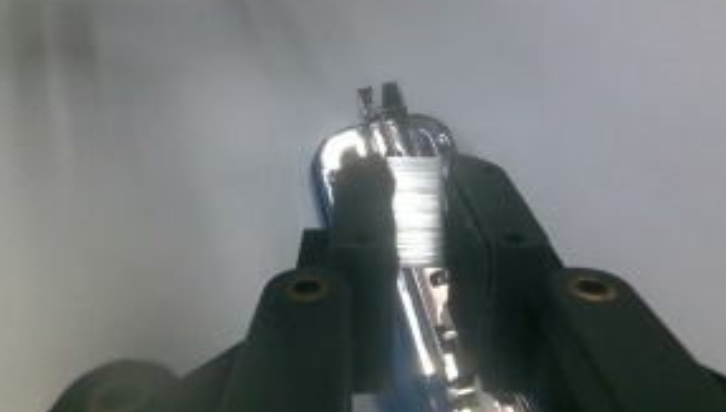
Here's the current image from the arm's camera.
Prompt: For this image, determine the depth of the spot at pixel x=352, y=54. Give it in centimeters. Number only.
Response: 25.7

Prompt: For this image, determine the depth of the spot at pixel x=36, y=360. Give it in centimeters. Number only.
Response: 18.8

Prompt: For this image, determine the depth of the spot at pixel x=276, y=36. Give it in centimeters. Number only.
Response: 26.8

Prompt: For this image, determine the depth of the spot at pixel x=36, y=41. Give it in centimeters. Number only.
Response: 27.7

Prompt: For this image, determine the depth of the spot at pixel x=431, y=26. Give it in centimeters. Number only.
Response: 26.5

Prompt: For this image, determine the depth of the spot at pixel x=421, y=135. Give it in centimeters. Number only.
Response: 20.1

